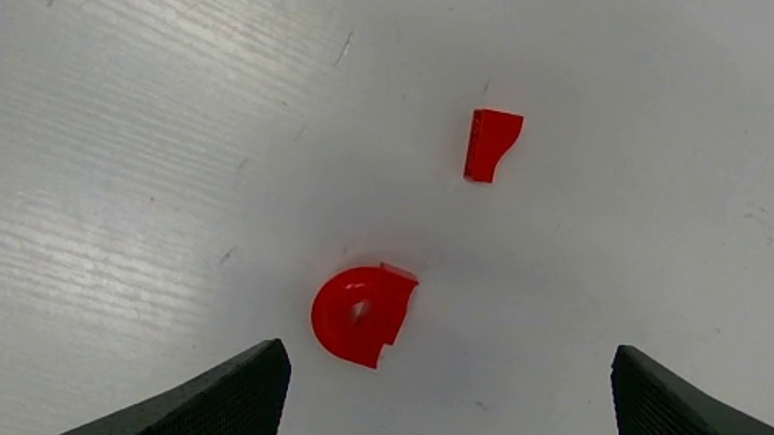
[request] Tell me the width of the tiny red lego at (x=490, y=143) in the real world.
[reply] Roughly 1.8 cm.
[request] Figure out the length of the tiny red lego at (x=490, y=143).
[reply] Roughly 3.1 cm.
[request] I need the actual distance from the red half-disc lego at (x=360, y=314) to the tiny red lego at (x=490, y=143), not the on-screen one.
[reply] Roughly 9.5 cm.
[request] Please report the distance between the lens and the red half-disc lego at (x=360, y=314).
[reply] Roughly 28.6 cm.
